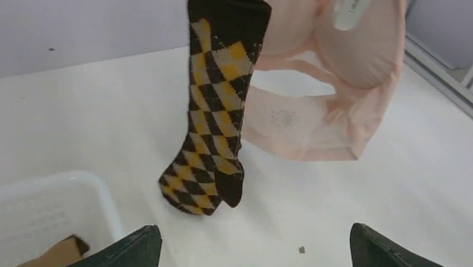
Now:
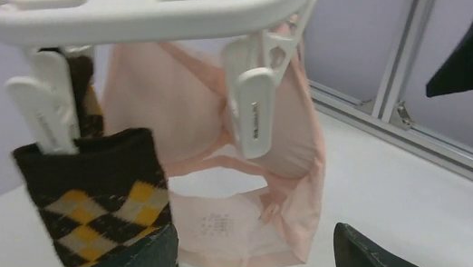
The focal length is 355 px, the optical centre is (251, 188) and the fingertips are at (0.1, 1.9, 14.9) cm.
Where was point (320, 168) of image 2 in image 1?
[393, 81]
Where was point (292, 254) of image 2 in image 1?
[348, 151]
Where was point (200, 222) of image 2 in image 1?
[270, 113]
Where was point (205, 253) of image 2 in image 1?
[271, 139]
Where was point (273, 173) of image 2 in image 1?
[345, 81]
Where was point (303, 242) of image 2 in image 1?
[361, 140]
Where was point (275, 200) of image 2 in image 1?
[341, 105]
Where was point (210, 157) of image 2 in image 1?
[291, 59]
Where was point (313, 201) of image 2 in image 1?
[379, 107]
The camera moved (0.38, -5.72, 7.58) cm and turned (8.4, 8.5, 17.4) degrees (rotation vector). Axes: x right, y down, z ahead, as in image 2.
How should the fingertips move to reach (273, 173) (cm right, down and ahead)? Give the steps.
Same point in image 1: (345, 81)
Lens distortion: small
With the camera's turn undone = (345, 81) rotated by (-8.4, -8.5, -17.4) degrees = (262, 123)
Disparity in y = 123 - 173 = -50 px
Pixels from centre = 123 - 188 = -65 px
Depth = (focal length * move down - pixels from centre * move ahead) / disparity = (355 * (-5.72) - (-65) * 7.58) / (-50) = (-2030.6 - (-492.7)) / (-50) = -1537.9 / (-50) = 30.8 cm
Right of the camera = (x - centre x) * depth / focal length = (273 - 251) * 30.8 / 355 = 1.9 cm
Down from the camera = (y - centre y) * depth / focal length = (173 - 188) * 30.8 / 355 = -1.3 cm
From the fingertips = (right, down, depth) - fingertips = (1.9, -1.3, 30.8) - (0.1, 1.9, 14.9) = (1.8, -3.2, 15.9) cm
Between the fingers? no
